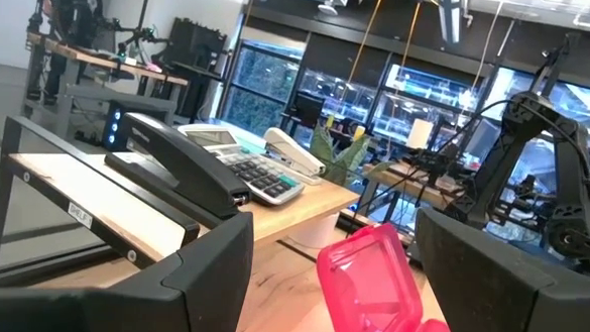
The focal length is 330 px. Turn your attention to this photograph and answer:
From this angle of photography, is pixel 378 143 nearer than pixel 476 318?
No

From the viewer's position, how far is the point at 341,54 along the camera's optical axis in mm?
3913

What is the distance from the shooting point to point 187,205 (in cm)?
27.6

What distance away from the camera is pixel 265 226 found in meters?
0.310

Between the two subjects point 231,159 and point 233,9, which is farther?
point 233,9

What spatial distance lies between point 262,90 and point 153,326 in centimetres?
428.0

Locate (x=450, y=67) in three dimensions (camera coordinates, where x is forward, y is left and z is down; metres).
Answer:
(3.623, -1.757, -1.117)

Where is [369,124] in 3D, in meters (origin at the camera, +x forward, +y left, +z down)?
(3.825, -0.881, -0.486)

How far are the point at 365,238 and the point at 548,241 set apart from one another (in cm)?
35.9

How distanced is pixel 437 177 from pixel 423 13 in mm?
2504

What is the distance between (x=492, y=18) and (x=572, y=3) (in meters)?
0.692

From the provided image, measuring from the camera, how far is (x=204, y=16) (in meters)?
3.677

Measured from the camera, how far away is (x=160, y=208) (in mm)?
205

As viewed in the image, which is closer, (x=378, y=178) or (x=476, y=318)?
(x=476, y=318)

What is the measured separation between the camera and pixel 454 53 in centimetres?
362.3

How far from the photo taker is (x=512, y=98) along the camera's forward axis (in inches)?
24.84

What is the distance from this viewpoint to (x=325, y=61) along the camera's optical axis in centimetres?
397.0

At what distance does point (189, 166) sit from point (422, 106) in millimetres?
3788

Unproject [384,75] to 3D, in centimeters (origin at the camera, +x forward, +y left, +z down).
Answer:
(379.4, -105.4, -106.3)

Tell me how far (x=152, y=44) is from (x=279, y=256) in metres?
3.184

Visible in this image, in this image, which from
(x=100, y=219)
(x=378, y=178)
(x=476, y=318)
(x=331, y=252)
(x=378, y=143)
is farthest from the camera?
(x=378, y=143)

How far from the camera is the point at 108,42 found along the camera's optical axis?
2.887m

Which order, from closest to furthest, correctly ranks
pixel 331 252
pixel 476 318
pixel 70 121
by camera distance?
pixel 476 318 < pixel 331 252 < pixel 70 121
